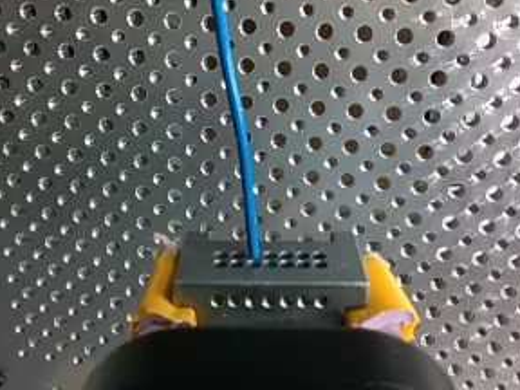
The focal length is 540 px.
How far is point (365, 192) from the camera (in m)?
0.309
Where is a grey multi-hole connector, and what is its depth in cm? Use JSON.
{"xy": [295, 287], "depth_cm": 12.3}
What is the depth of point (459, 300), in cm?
32.7
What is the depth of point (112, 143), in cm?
31.7
